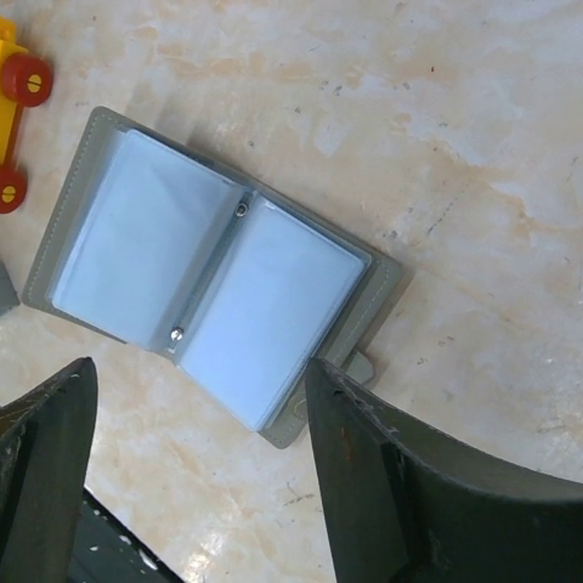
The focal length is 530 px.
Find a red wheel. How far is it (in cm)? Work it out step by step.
Location: (27, 75)
Opposite edges: (14, 101), (37, 57)
Apparent size = √((37 - 14)² + (101 - 57)²) = 50 px
Real size ≈ 2.7 cm
Depth = focal length · real size / apparent size = 530 · 2.7 / 50 = 28.6 cm
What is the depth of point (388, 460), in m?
0.081
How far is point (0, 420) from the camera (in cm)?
9.6
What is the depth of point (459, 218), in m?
0.212
